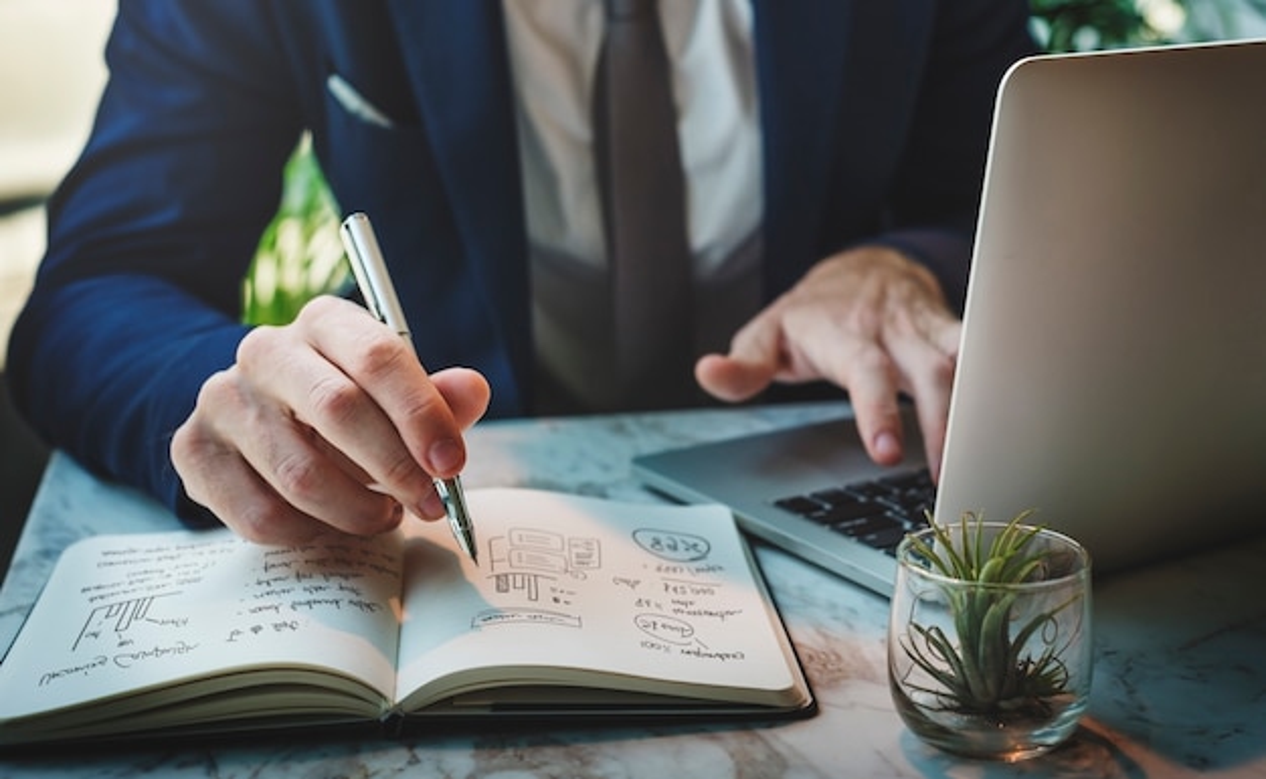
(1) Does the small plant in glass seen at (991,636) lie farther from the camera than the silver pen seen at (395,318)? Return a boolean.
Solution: False
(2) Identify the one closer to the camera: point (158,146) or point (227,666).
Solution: Point (227,666)
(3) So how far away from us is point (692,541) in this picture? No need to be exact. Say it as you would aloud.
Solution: Thirty-three inches
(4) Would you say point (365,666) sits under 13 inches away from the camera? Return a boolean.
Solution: False
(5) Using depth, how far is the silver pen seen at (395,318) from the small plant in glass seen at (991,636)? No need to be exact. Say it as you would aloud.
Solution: Ten inches
